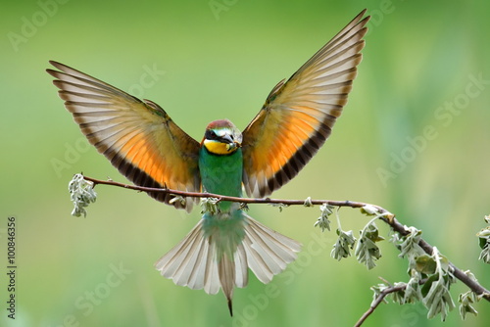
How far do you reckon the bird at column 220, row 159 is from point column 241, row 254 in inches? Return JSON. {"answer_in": 4}
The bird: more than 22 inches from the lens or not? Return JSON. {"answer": true}
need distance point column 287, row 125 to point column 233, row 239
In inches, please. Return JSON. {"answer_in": 6}
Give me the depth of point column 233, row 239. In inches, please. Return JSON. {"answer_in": 45}
